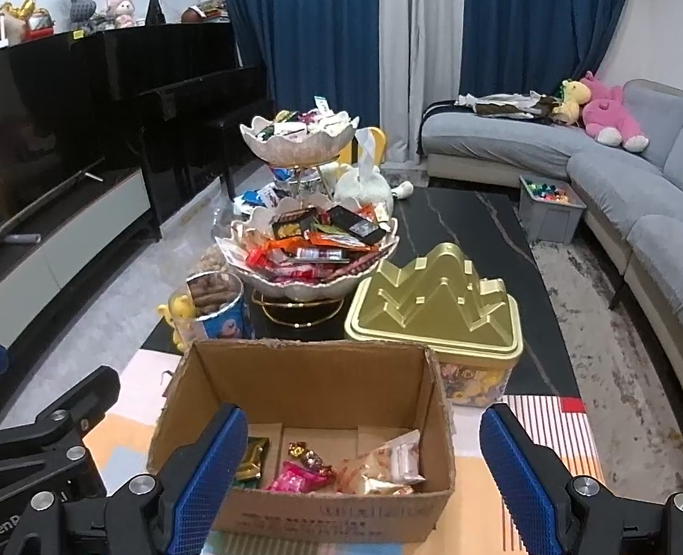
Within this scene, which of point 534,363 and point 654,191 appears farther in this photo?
point 654,191

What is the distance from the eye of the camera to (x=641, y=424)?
75.7 cm

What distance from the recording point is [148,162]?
161.4 cm

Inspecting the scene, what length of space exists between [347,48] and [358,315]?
232.3 centimetres

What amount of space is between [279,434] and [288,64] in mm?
2525

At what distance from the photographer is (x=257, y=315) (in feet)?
2.028

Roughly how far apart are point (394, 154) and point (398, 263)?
2.012 meters

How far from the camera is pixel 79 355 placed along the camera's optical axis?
3.679 ft

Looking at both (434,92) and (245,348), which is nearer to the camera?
(245,348)

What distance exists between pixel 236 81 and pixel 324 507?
234.9 cm

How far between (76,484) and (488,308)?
0.403m

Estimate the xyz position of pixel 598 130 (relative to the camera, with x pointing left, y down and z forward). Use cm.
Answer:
(-144.3, -87.2, 169.3)

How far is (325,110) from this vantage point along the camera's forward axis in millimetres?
671

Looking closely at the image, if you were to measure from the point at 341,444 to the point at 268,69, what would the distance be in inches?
103.19

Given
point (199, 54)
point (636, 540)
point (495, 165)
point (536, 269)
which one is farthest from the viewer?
point (199, 54)

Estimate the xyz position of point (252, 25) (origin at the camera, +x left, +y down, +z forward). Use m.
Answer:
(0.650, -1.799, 2.223)

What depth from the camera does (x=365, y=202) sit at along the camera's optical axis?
760 millimetres

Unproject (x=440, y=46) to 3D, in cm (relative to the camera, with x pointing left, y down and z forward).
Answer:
(-63.2, -155.7, 214.7)

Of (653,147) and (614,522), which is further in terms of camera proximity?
(653,147)

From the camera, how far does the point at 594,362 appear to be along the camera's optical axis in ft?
3.188

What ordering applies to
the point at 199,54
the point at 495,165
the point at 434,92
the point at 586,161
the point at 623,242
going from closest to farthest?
the point at 623,242, the point at 586,161, the point at 495,165, the point at 199,54, the point at 434,92

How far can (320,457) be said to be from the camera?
39.5 cm

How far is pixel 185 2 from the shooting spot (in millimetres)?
2071
